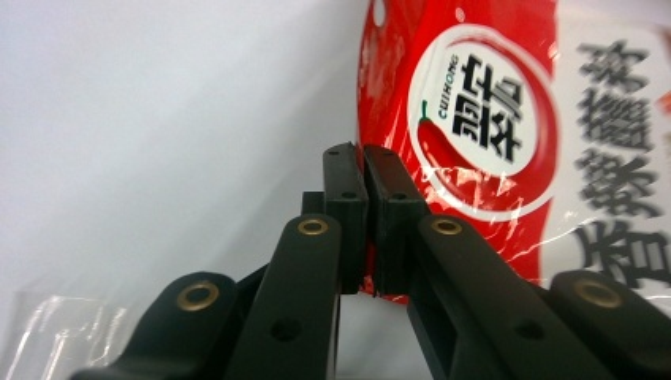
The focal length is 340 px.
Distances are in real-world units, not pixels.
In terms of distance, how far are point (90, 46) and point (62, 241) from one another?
82mm

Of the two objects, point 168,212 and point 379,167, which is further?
point 168,212

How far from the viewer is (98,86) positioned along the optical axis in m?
0.135

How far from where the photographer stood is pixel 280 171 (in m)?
0.125

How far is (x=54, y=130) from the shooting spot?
5.01 inches

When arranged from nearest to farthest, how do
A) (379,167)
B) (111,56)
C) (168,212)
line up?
(379,167) < (168,212) < (111,56)

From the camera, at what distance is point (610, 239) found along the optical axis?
0.365ft

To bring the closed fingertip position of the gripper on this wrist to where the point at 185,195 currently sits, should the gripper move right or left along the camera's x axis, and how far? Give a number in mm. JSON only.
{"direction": "left", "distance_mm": 57}

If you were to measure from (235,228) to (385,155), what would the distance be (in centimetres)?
5.6

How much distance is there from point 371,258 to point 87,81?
0.432 feet

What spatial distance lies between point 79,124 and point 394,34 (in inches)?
4.84

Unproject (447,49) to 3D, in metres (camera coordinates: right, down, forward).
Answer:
(0.043, -0.054, 0.132)

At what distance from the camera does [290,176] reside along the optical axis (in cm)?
12.4

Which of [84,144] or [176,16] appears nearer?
[84,144]

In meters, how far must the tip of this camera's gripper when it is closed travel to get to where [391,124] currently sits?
0.025

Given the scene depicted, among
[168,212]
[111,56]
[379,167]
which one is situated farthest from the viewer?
[111,56]

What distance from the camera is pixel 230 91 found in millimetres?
136

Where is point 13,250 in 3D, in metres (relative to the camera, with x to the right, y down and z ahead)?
(-0.105, 0.020, 0.112)

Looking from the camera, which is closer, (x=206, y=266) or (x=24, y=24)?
(x=206, y=266)

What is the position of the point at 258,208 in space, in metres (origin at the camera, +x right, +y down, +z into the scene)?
(-0.027, 0.006, 0.120)

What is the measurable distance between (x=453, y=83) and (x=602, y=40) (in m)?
0.075

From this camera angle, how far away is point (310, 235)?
0.245 feet

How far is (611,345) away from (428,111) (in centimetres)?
8.5

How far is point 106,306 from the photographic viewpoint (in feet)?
0.347

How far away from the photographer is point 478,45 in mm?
141

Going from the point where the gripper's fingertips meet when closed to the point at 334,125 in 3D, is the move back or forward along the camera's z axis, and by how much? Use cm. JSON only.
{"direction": "forward", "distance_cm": 2.4}

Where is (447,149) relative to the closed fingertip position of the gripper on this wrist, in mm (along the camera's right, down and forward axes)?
(33, -9, 8)
